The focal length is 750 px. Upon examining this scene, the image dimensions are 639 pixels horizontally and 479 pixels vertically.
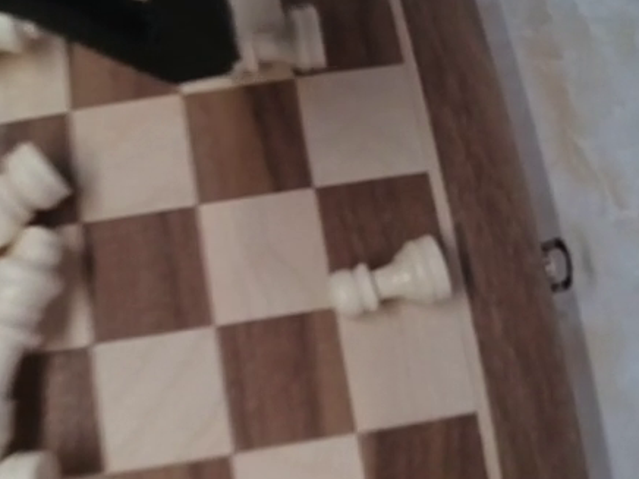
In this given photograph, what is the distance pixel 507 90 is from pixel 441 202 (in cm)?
5.9

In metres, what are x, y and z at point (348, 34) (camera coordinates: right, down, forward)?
(0.008, -0.056, 0.200)

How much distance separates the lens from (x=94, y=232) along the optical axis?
0.180m

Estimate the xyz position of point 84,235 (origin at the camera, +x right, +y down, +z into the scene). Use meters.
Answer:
(-0.058, -0.001, 0.180)

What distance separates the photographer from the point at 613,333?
8.30 inches

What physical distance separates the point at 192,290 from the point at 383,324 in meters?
0.047

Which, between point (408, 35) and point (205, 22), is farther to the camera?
point (408, 35)

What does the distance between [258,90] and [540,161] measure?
0.088 m

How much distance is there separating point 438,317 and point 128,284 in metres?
0.076

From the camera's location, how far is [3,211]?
0.542ft

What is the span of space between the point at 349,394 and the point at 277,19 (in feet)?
0.332

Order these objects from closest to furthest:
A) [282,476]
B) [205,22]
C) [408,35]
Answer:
[205,22], [282,476], [408,35]

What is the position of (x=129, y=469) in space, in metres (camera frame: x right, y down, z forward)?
(-0.044, 0.054, 0.167)

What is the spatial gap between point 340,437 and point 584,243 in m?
0.097

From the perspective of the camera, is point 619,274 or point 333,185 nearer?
point 333,185

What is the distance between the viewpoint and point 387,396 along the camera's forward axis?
177mm

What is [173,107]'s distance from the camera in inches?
7.49

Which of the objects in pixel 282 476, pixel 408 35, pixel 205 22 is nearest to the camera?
pixel 205 22

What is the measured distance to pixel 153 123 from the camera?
0.619ft

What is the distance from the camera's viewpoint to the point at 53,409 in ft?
0.553

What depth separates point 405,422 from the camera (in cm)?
17.6

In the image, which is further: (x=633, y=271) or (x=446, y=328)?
(x=633, y=271)

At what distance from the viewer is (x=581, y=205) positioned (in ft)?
0.721
